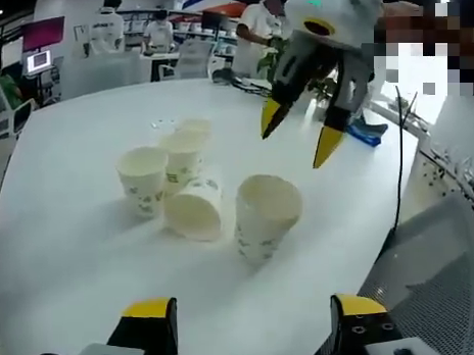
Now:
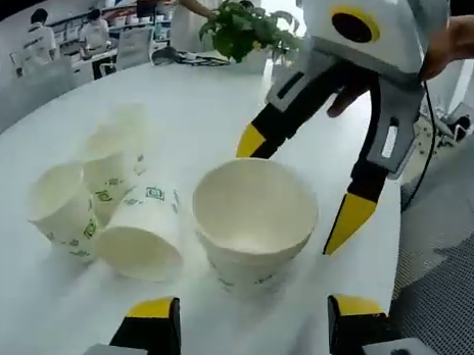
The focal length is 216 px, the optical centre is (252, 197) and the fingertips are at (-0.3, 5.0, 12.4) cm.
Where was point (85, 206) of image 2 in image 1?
[162, 180]
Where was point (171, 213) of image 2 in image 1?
[220, 200]
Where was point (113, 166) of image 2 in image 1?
[189, 160]
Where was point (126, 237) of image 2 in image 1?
[191, 203]
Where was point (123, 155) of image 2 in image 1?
[196, 154]
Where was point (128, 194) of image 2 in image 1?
[192, 180]
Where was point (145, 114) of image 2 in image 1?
[213, 130]
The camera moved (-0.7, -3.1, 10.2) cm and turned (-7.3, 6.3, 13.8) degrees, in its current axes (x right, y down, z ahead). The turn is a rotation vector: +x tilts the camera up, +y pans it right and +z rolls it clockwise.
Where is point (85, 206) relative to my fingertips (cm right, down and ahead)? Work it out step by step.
In image 1: (162, 180)
Lens distortion: too large to triangulate
Estimated depth ≈ 14.2 cm
Right of the camera ≈ -14.1 cm
Down from the camera ≈ 0.8 cm
Offset = (right, down, depth) - fingertips = (-14.1, 0.8, 14.2) - (-0.3, 5.0, 12.4) = (-13.8, -4.2, 1.8) cm
Between the fingers? no
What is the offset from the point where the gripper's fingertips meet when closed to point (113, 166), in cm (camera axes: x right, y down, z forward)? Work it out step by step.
In image 1: (189, 160)
Lens distortion: too large to triangulate
Estimated depth ≈ 16.6 cm
Right of the camera ≈ -12.6 cm
Down from the camera ≈ -2.8 cm
Offset = (right, down, depth) - fingertips = (-12.6, -2.8, 16.6) - (-0.3, 5.0, 12.4) = (-12.3, -7.8, 4.2) cm
Between the fingers? no
